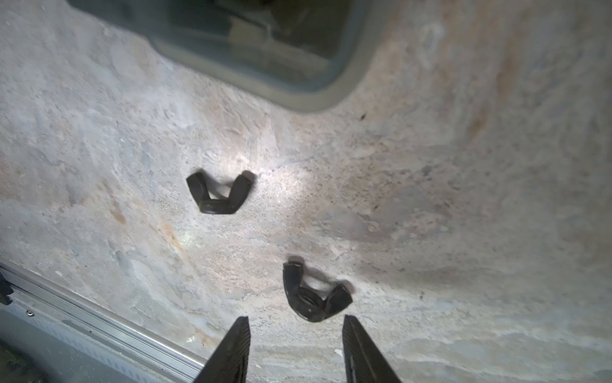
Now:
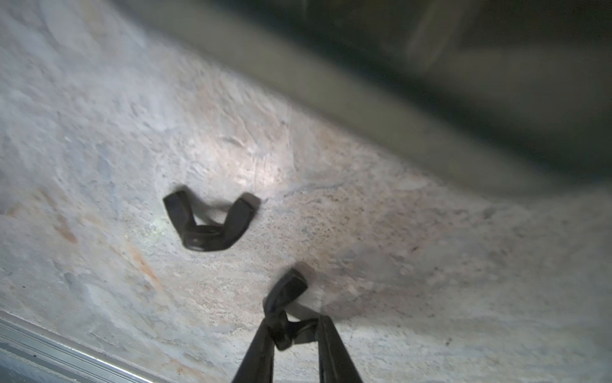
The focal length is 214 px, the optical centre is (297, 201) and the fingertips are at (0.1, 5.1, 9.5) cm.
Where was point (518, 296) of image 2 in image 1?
[469, 244]
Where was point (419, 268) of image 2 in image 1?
[383, 225]
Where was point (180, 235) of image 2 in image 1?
[199, 206]
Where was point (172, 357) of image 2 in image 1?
[197, 327]
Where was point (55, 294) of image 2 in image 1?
[108, 271]
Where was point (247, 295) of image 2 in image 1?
[252, 261]
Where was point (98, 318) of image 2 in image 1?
[139, 292]
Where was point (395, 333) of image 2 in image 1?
[375, 289]
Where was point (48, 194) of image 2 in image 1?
[107, 184]
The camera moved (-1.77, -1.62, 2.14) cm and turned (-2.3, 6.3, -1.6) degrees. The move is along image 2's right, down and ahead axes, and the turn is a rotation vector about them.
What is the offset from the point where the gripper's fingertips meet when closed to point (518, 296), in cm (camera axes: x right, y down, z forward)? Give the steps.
In image 1: (469, 244)
Lens distortion: small
With the camera's turn undone = (469, 244) rotated by (2.3, -6.3, 1.6) degrees = (431, 236)
Shift in x = 431 - 518 = -87 px
Pixels from centre = 431 - 297 = 134 px
Depth = (focal length * move right - pixels from centre * move ahead) / shift = (214 * (-1.77) - 134 * 2.14) / (-87) = (-378.78 - 286.76) / (-87) = -665.54 / (-87) = 7.6 cm
Right of the camera ~ 7.9 cm
Down from the camera ~ 3.2 cm
Offset = (right, down, depth) - fingertips = (7.9, 3.2, 7.6) - (0.1, 5.1, 9.5) = (7.8, -1.9, -1.9) cm
Would closing now pinch that exact spot? no
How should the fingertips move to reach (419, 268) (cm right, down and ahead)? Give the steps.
In image 1: (383, 225)
Lens distortion: small
With the camera's turn undone = (383, 225) rotated by (2.3, -6.3, 1.6) degrees = (356, 218)
Shift in x = 356 - 419 = -63 px
Pixels from centre = 356 - 297 = 59 px
Depth = (focal length * move right - pixels from centre * move ahead) / shift = (214 * (-1.77) - 59 * 2.14) / (-63) = (-378.78 - 126.26) / (-63) = -505.04 / (-63) = 8.0 cm
Right of the camera = (x - centre x) * depth / focal length = (419 - 297) * 8.0 / 214 = 4.6 cm
Down from the camera = (y - centre y) * depth / focal length = (268 - 201) * 8.0 / 214 = 2.5 cm
Offset = (right, down, depth) - fingertips = (4.6, 2.5, 8.0) - (0.1, 5.1, 9.5) = (4.5, -2.6, -1.5) cm
Would closing now pinch that exact spot? no
